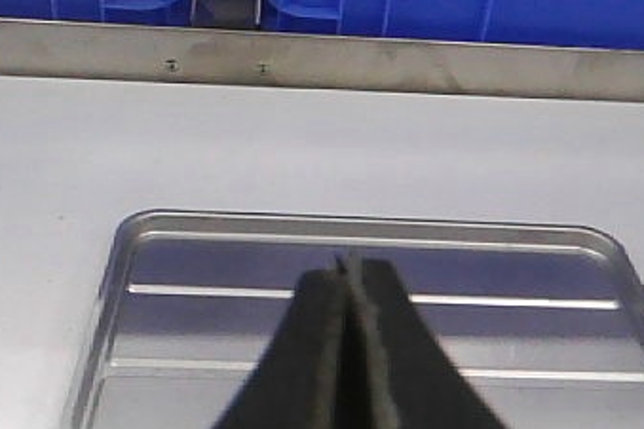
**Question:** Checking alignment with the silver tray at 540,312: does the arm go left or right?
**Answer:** Right, as far as I can tell.

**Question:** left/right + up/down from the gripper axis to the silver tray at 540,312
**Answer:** The gripper should go 8.7 centimetres to the right and 16.9 centimetres down.

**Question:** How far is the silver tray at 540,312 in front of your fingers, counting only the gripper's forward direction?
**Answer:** 25.3 centimetres or so.

